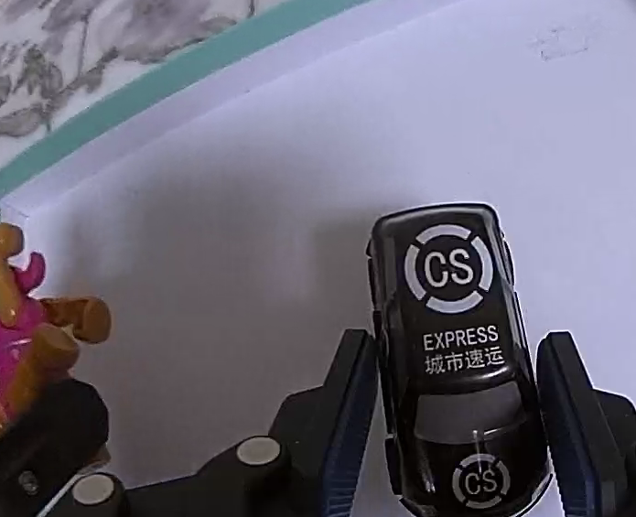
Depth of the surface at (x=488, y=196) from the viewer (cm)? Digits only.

16.1

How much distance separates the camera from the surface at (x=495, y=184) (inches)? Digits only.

6.4

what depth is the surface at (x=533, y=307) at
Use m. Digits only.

0.145

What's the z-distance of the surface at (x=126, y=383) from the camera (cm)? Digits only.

18.8

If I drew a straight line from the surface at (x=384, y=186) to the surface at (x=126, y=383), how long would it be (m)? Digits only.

0.112

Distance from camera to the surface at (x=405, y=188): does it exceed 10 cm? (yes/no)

yes

